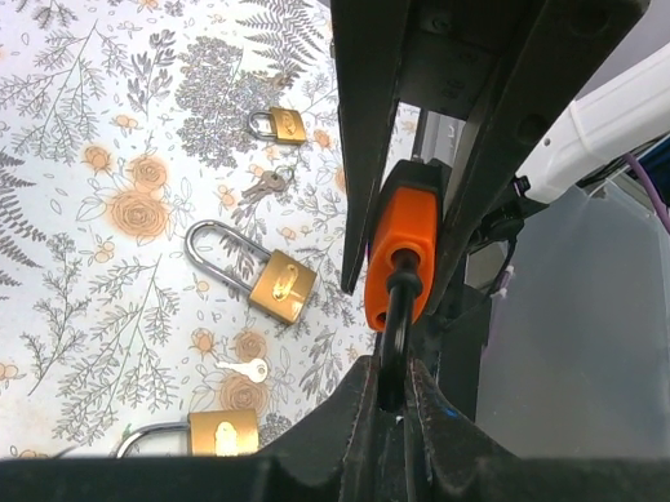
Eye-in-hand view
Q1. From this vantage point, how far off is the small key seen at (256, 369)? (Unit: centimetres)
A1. It's roughly 42.3 cm from the lens.

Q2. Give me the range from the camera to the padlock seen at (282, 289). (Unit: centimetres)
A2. Estimated at 44.3 cm.

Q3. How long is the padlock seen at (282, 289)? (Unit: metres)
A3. It measures roughly 0.114 m.

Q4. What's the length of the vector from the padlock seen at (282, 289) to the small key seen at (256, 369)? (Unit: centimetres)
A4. About 7.3 cm.

